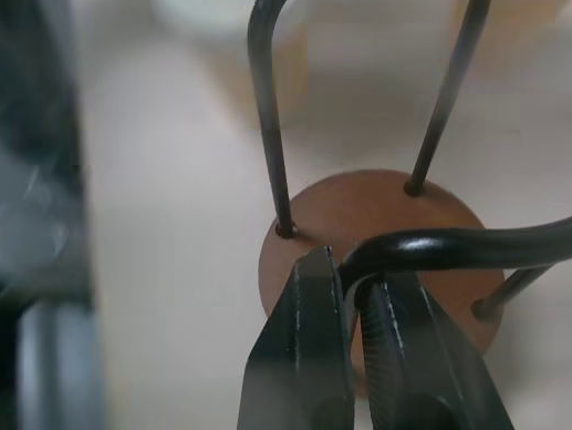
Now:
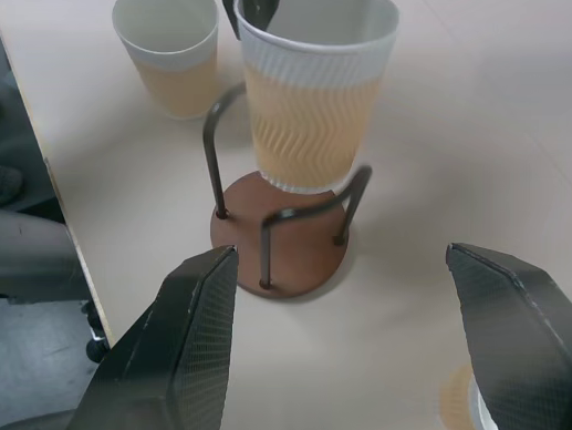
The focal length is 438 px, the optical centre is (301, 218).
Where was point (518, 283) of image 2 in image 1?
on the gripper
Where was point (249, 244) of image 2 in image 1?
hidden
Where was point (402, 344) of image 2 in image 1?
out of view
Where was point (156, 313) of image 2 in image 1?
on the gripper
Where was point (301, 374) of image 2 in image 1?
out of view
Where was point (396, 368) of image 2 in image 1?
out of view
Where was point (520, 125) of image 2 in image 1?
out of view
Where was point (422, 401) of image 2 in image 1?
out of view
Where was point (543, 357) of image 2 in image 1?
on the gripper
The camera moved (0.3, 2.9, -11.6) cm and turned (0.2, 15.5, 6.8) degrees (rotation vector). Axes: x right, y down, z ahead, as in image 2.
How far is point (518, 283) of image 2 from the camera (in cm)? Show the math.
In image 1: it moves with the camera, so can't triangulate
Estimated depth ≈ 7.4 cm
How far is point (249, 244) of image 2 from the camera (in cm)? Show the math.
In image 1: hidden, so can't triangulate
Estimated depth ≈ 32.8 cm
